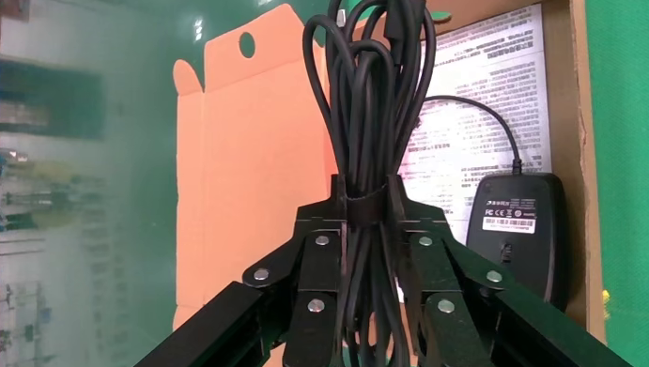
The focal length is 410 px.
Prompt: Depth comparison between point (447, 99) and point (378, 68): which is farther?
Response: point (447, 99)

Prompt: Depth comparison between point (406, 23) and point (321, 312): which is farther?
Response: point (406, 23)

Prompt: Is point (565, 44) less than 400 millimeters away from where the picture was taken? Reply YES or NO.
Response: YES

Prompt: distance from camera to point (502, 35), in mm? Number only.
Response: 251

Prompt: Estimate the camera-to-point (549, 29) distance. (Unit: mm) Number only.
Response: 232

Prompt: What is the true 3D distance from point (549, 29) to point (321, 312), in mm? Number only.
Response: 226

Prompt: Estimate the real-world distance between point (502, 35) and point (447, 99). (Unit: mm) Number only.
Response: 53

